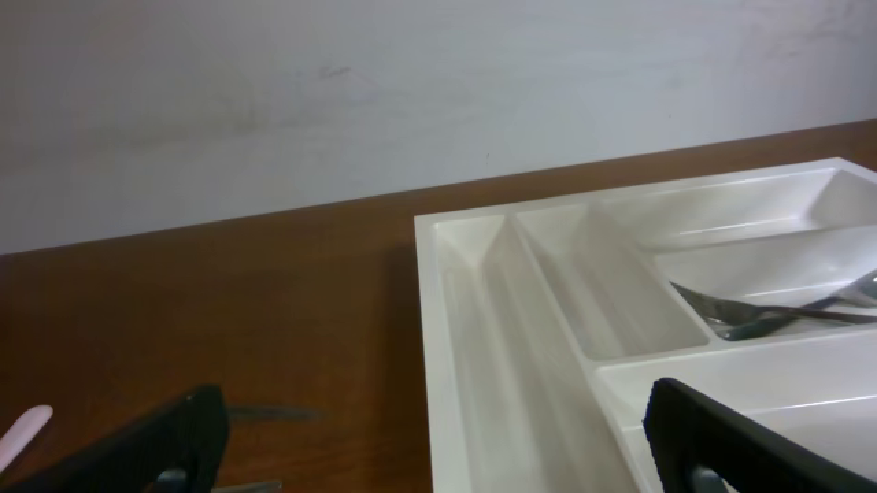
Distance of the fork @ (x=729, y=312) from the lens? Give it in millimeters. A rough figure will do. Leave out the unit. 339
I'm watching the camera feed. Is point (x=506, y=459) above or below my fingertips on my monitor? below
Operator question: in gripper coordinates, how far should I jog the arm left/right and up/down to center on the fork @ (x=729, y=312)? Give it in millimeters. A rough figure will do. right by 223, down by 122
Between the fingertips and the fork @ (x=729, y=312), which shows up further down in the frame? the fingertips
